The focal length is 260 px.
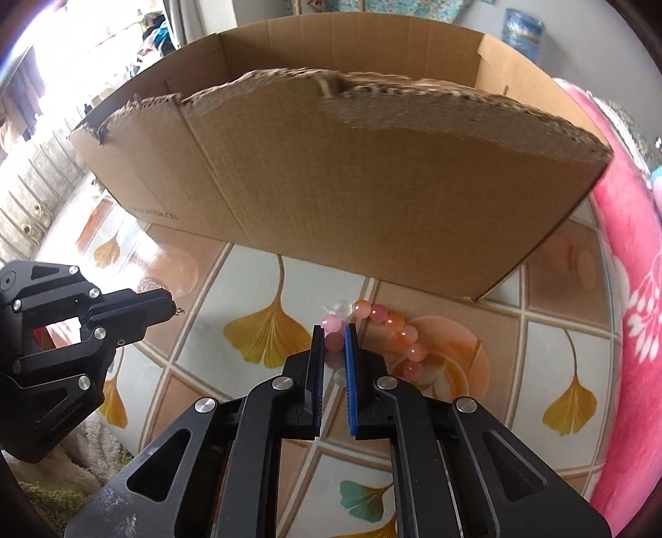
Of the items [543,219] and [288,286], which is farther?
[288,286]

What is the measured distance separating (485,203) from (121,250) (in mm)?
261

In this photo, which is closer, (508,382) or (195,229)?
(508,382)

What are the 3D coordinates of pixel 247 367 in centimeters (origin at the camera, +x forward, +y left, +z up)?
(12.3, 4.9, -5.1)

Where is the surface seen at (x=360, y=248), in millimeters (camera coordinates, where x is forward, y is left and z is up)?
(118, -10, 11)

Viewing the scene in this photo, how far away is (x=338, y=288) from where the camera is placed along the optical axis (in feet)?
0.47

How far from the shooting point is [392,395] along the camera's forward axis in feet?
0.24

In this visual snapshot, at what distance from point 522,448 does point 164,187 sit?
0.19m

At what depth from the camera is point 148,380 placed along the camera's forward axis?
0.12 m

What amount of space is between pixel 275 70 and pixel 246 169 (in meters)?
0.04

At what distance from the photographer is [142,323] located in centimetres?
10.4

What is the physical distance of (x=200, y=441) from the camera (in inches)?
1.95

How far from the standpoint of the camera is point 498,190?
2.44 inches

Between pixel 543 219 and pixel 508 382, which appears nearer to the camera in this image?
pixel 543 219

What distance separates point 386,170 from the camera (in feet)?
0.23

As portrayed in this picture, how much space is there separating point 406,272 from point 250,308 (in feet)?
0.29

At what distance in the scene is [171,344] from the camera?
129 millimetres
